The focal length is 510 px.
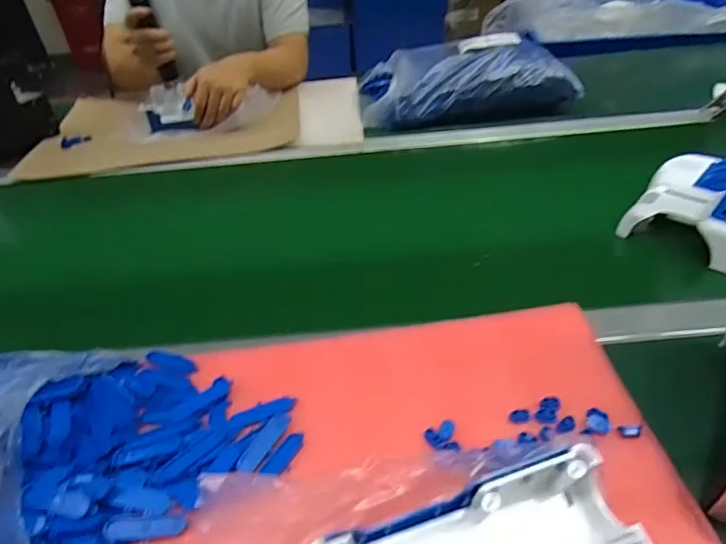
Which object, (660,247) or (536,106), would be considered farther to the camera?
(536,106)

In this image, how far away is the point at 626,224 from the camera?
1.975 ft

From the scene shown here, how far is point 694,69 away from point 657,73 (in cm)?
6.6

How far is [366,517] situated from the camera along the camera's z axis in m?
0.342

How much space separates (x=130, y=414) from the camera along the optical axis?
1.421ft

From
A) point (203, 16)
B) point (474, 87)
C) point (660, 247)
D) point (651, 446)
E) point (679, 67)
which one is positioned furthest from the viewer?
point (203, 16)

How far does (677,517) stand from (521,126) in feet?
2.466

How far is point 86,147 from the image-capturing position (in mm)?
935

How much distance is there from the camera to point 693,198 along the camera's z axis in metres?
0.591

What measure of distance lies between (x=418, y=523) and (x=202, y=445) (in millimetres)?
183

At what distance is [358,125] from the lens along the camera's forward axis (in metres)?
0.911

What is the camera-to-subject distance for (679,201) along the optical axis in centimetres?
58.8

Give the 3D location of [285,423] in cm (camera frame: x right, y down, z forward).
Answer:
(-6.4, 12.5, 42.2)

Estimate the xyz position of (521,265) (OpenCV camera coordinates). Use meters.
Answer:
(0.210, -0.009, 0.679)

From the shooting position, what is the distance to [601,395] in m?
0.420

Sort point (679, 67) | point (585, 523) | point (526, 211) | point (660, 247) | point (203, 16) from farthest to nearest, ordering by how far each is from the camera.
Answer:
point (203, 16)
point (679, 67)
point (526, 211)
point (660, 247)
point (585, 523)

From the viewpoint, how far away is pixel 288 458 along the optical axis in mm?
397

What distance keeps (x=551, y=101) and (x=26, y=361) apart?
86.2 centimetres

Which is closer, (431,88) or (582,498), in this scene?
(582,498)

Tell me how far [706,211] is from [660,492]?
346 mm

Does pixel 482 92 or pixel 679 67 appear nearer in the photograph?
pixel 482 92

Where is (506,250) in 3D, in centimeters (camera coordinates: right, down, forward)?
(19.3, -2.9, 68.7)

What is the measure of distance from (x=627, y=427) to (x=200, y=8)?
120.0cm
